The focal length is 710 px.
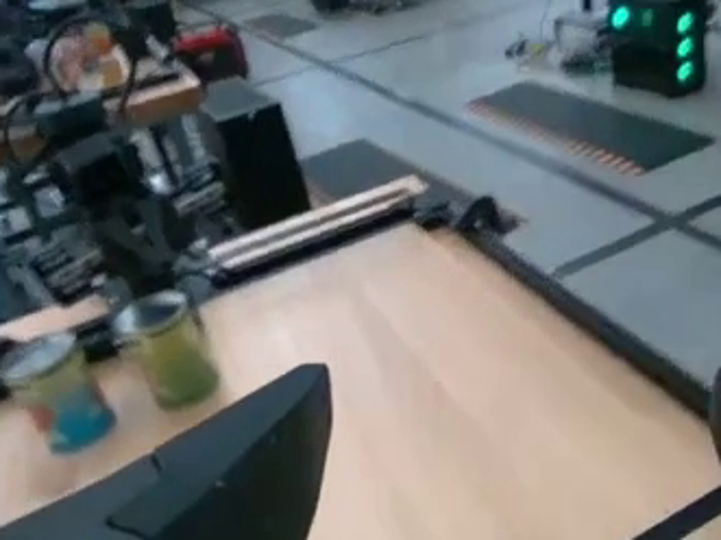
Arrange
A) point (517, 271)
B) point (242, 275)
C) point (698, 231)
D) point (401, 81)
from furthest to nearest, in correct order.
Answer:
point (401, 81) > point (698, 231) > point (242, 275) > point (517, 271)

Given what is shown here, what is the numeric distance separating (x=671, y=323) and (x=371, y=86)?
3.042 metres

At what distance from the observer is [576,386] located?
618 mm

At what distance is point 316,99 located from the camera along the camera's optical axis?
14.907 ft

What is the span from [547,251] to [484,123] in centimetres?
139.5

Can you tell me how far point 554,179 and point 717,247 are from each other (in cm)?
85.0

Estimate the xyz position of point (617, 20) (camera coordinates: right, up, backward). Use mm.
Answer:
(1410, 1369, -3675)

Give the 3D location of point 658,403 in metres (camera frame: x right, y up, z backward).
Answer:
(0.259, -0.117, -0.575)

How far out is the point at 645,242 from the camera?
2.388m

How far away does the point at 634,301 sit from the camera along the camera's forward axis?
2.110m

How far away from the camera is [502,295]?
2.521ft

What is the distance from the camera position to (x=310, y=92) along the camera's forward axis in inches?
184.77

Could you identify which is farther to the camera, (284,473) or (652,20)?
(652,20)

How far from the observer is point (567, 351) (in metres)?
0.662

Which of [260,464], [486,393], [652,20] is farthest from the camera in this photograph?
[652,20]

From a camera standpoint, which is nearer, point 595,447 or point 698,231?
point 595,447

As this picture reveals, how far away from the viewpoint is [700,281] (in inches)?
83.40

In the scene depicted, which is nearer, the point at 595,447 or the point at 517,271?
the point at 595,447

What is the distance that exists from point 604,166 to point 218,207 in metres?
2.599

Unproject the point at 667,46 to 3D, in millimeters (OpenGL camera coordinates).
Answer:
(1599, 1166, -3456)

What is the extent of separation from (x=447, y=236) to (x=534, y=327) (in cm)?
23.4

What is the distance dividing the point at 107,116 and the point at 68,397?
0.267 metres

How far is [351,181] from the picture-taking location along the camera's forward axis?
3359mm
